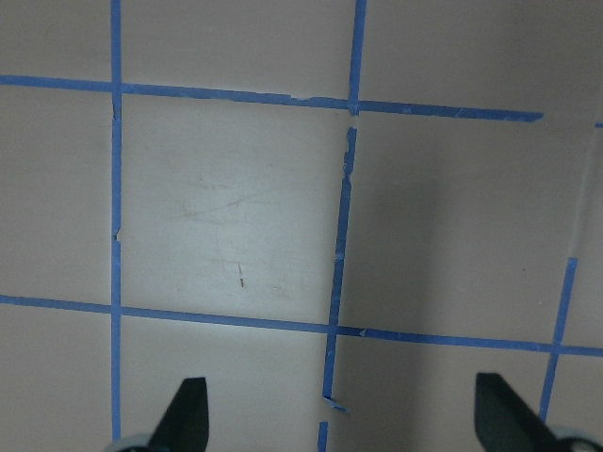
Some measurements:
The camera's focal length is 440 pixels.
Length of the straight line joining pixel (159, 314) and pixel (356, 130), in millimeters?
They're about 289 millimeters apart.
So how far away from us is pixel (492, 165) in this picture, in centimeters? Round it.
I'd say 44 centimeters.
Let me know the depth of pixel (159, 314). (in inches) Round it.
Maybe 19 inches.
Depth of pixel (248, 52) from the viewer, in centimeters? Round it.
43 centimeters.
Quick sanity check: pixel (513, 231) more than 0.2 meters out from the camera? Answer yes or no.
Yes.
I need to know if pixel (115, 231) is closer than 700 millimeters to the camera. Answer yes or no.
Yes.
